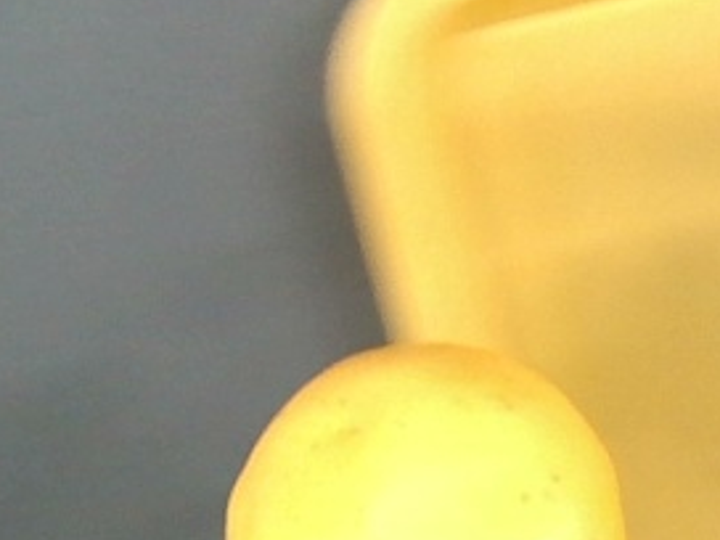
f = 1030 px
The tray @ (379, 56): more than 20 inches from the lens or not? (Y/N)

N.

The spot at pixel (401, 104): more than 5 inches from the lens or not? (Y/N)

Y.

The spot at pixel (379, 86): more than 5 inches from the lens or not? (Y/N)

Y.

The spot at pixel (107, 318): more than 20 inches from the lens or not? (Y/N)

N.

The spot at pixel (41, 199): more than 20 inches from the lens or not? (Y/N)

N.

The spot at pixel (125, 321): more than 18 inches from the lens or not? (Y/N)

N.

